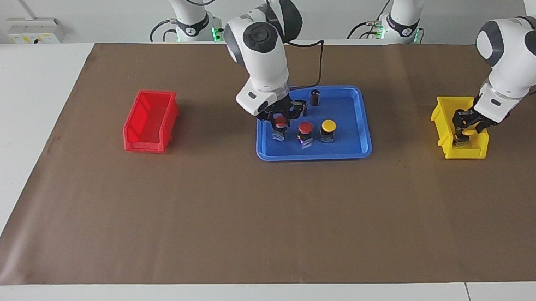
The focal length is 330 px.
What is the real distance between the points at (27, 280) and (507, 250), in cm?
115.0
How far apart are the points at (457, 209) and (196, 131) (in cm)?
77.1
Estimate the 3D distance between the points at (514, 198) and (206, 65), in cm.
103.0
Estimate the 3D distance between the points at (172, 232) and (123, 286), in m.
0.149
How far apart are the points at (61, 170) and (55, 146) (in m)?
0.088
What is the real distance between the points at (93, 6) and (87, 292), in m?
1.557
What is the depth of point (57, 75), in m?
1.137
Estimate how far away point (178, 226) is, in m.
0.854
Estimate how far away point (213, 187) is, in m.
0.919
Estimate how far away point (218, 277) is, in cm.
78.7
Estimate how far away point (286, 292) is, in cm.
77.2
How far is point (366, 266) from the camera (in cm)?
80.5
